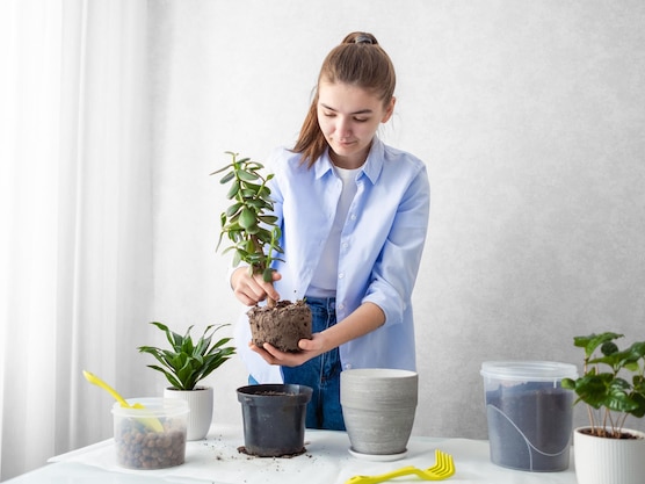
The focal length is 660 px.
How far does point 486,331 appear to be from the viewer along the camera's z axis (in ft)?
8.20

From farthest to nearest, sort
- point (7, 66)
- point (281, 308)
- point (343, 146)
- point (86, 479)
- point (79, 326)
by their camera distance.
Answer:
point (79, 326)
point (7, 66)
point (343, 146)
point (281, 308)
point (86, 479)

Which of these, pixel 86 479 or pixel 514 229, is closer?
pixel 86 479

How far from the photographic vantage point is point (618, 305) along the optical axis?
2357mm

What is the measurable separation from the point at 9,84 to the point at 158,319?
120 centimetres

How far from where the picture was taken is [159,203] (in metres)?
2.97

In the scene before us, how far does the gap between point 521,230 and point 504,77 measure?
58 centimetres

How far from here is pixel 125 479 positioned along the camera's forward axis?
115 centimetres

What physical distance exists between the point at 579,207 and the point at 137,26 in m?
1.99

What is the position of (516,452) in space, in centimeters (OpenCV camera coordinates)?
(36, 39, 124)

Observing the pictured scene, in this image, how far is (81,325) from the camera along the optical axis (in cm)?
258

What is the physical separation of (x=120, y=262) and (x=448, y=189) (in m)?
1.40

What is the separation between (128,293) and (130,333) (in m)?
0.18

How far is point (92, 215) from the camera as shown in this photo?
2621 mm

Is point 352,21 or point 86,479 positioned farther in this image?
point 352,21

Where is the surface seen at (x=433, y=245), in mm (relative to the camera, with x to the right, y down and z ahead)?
(431, 14, 2579)

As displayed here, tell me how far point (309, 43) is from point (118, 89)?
82cm

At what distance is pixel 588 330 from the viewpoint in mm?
2390

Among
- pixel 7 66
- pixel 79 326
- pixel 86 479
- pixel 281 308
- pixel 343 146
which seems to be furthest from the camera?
pixel 79 326

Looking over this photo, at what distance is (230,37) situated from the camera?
287 centimetres

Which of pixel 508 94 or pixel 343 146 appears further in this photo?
pixel 508 94

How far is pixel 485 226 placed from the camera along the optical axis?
2.51 meters

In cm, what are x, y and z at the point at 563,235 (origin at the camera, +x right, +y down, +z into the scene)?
(88, -3, 242)
